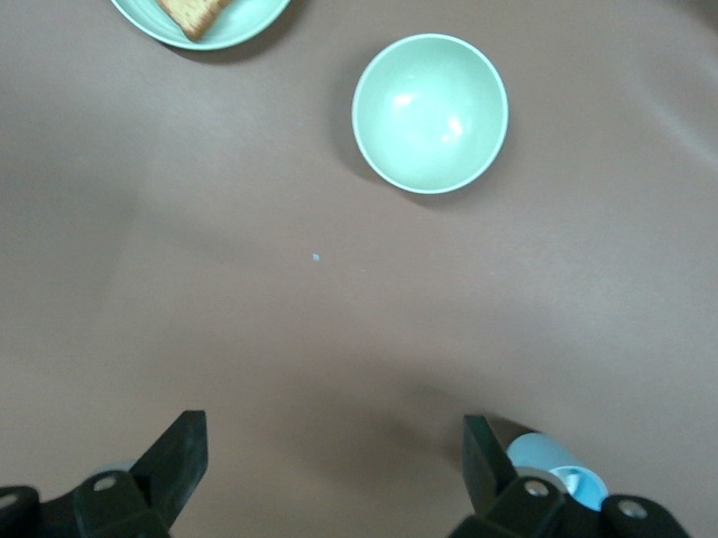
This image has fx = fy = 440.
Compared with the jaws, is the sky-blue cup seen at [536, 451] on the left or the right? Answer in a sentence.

Relative to my fingers, the sky-blue cup seen at [536, 451] is on my right.

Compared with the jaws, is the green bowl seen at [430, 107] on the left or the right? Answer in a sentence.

Relative to my fingers, the green bowl seen at [430, 107] is on my right.

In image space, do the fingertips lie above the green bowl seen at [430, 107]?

No.

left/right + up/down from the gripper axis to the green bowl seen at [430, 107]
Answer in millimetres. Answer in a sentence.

To center the green bowl seen at [430, 107] on the tool axis, the gripper moves 74 millimetres right and 199 millimetres up.

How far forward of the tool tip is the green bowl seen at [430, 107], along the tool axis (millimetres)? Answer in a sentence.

Measured along the approach axis, the fingertips are short of the green bowl seen at [430, 107] by 268 millimetres.

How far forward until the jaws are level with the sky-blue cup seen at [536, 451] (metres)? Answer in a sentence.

Only counting the approach direction, the sky-blue cup seen at [536, 451] is forward of the fingertip plane by 0.260 metres.

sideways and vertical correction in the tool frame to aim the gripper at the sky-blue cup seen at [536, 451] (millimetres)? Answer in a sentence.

The in-plane displacement from the gripper axis to the sky-blue cup seen at [536, 451] amounts to 185 millimetres right and 140 millimetres down.

